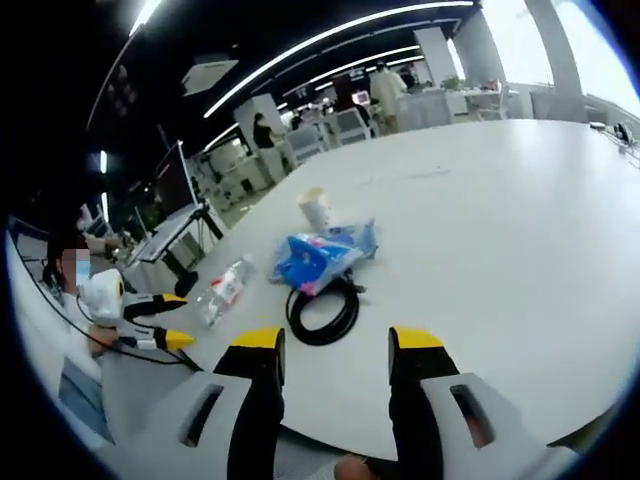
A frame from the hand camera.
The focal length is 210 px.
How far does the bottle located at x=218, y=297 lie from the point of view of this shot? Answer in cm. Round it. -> ~34 centimetres.
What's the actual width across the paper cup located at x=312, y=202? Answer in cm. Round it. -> ~5 centimetres.
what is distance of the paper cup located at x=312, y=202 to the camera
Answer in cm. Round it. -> ~41 centimetres.
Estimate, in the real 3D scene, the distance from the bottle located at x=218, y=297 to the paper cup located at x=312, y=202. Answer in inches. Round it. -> ~10 inches.
